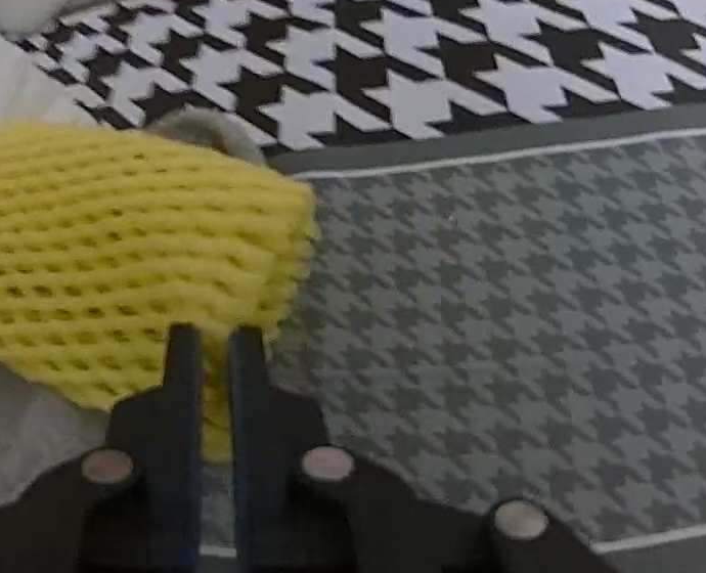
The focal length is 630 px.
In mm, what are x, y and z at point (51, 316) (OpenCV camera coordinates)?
(-69, 9, 134)

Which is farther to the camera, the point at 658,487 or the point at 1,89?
the point at 1,89

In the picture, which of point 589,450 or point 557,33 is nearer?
point 589,450

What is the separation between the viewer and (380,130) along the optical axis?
0.601ft

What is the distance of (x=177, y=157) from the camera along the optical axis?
140 mm

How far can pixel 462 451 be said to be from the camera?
0.13 meters

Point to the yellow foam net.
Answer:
(111, 253)

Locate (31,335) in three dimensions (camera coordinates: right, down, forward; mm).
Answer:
(-74, 13, 134)

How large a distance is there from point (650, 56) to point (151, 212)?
158 mm

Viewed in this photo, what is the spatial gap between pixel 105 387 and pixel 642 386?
0.12 meters

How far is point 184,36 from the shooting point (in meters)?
0.23

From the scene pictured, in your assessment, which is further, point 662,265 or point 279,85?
point 279,85

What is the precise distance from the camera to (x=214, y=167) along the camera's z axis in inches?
5.42

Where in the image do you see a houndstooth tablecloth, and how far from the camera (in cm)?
(520, 38), 19.1 cm

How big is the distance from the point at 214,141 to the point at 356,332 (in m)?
0.06

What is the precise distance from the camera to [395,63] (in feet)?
0.64

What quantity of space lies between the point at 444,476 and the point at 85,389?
3.21 inches

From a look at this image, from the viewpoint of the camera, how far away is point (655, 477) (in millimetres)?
120

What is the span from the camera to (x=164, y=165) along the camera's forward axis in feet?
0.46
